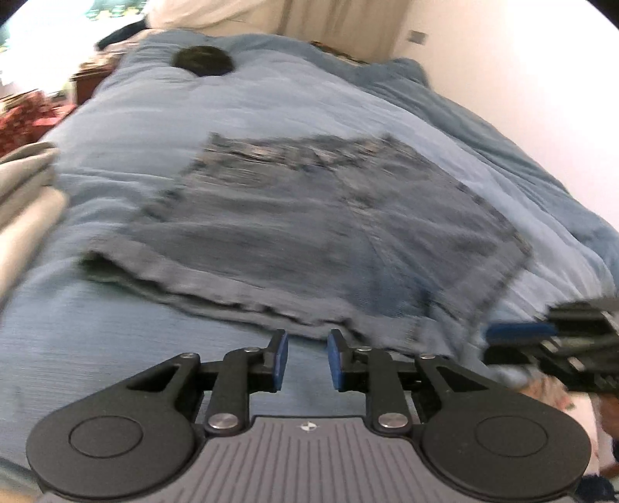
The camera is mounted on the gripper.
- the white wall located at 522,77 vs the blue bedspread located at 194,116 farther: the white wall
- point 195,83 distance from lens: 71.3 cm
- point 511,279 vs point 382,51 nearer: point 511,279
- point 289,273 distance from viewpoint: 24.4 cm
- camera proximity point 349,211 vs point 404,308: point 404,308
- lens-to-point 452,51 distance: 123.0 cm
